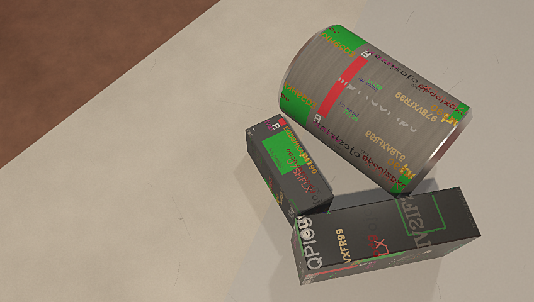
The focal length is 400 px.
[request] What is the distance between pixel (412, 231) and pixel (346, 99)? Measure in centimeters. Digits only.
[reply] 8.6
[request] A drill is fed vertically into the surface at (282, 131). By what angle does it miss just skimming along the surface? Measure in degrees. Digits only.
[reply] 90
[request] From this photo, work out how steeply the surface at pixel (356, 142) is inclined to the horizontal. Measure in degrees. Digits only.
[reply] 68
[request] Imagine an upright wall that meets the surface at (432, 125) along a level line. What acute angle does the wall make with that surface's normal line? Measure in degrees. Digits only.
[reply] 11
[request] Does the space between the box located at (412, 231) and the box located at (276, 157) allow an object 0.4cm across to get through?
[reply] Yep.
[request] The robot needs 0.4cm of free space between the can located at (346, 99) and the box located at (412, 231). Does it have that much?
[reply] Yep.
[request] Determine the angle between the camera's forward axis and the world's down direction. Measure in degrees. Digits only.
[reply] 27
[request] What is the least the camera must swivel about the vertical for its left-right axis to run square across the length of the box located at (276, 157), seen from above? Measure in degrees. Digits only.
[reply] 28
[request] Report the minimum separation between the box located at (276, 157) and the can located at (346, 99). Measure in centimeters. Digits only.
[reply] 0.5
